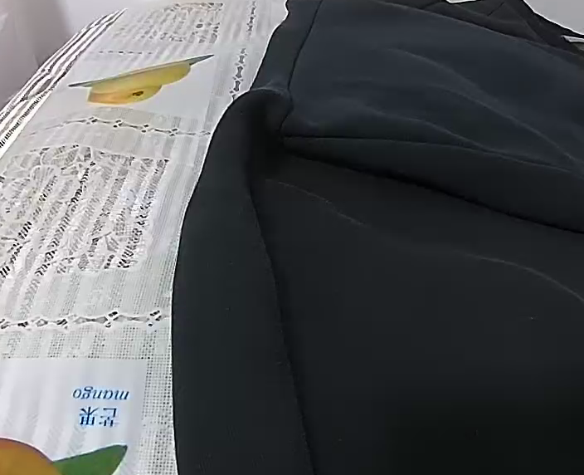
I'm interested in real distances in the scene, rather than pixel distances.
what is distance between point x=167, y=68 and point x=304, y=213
17.3 cm.
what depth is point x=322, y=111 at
20.4 cm.
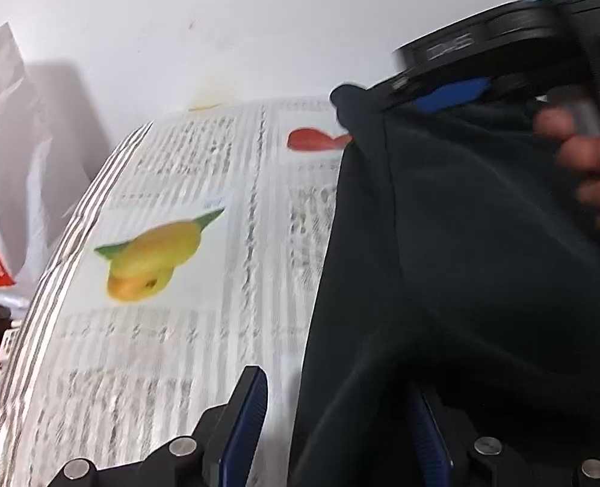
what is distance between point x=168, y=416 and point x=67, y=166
32.7 cm.
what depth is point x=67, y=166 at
33.9 cm.
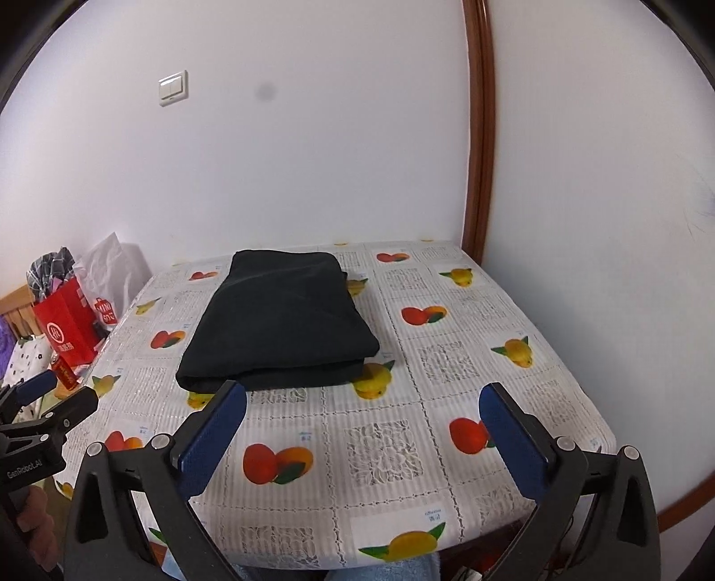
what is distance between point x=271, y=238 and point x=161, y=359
46.0 cm.
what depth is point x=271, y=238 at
72.8 cm.
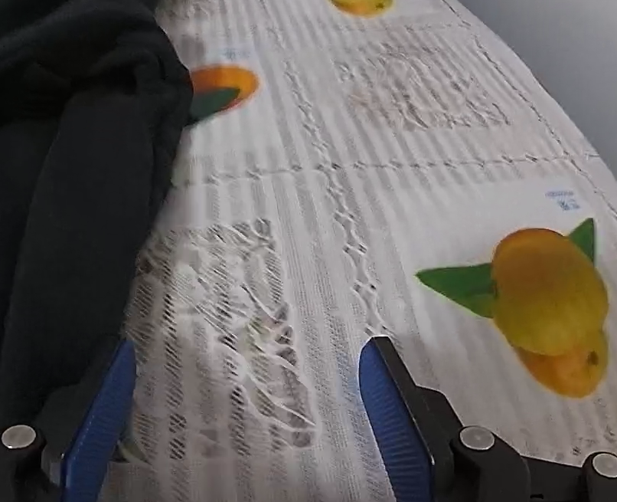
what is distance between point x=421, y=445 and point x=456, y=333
7.6 cm.
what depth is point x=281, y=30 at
25.6 cm.
